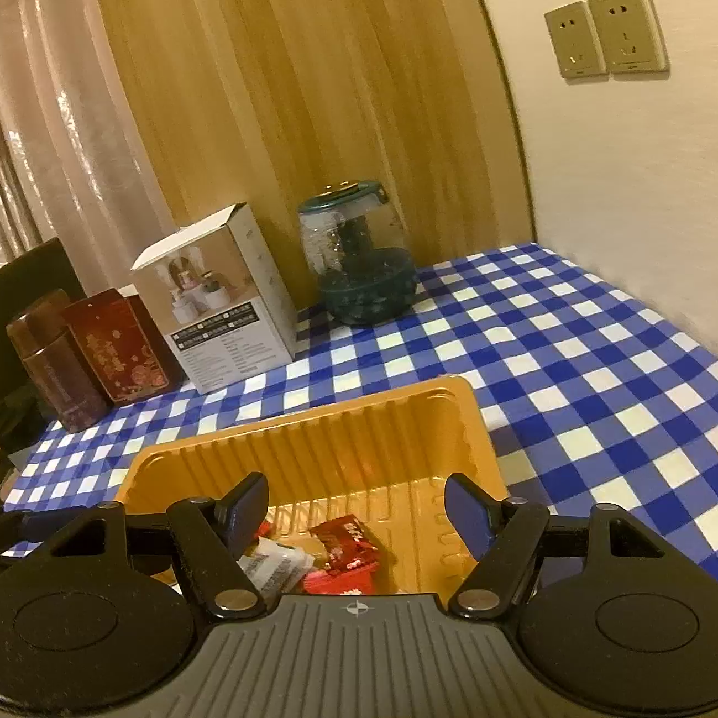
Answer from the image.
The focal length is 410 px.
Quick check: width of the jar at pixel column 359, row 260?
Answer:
11.6 cm
